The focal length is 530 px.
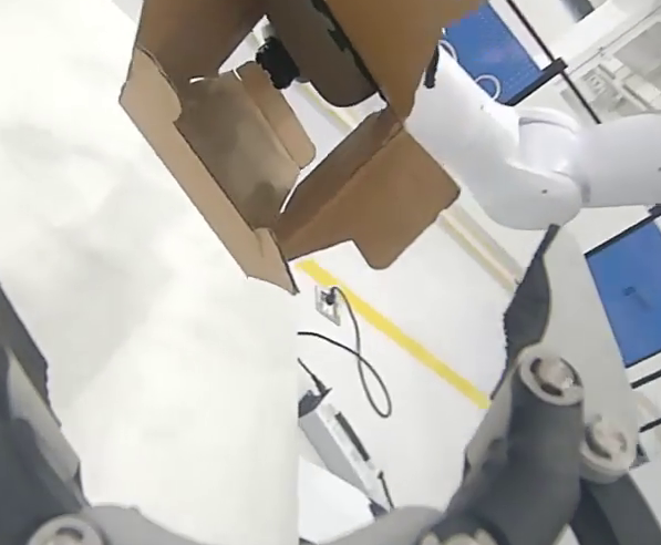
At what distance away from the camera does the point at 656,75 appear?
564.3 cm

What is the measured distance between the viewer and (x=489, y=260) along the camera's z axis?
4078mm

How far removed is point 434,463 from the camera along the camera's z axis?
6.338 feet

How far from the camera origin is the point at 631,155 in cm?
51.9

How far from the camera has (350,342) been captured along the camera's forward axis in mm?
1915

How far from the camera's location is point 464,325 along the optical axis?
291.7 cm

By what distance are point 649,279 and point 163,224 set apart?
175.27 inches

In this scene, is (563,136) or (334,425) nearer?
(563,136)

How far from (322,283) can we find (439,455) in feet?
2.38

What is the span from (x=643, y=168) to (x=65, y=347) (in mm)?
521

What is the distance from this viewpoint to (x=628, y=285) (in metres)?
4.20

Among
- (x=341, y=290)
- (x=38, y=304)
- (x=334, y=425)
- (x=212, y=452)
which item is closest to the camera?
(x=38, y=304)

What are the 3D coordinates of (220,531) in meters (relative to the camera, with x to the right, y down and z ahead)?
(-0.070, 0.164, 0.349)

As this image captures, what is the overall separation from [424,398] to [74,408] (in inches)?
76.52

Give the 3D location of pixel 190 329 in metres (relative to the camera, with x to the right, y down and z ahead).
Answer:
(-0.110, 0.045, 0.419)

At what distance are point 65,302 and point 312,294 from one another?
1.58m

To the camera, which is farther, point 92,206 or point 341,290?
point 341,290

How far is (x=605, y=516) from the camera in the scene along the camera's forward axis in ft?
0.26

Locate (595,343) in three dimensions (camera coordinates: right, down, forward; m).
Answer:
(0.046, 0.012, 0.099)

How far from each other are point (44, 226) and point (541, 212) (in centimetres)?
47.1

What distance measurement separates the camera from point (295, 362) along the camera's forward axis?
1.691 feet

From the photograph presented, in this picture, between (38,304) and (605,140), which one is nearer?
(38,304)

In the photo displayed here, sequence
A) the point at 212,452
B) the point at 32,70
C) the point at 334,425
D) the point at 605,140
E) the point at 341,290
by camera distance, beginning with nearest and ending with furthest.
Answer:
the point at 212,452 < the point at 32,70 < the point at 605,140 < the point at 334,425 < the point at 341,290
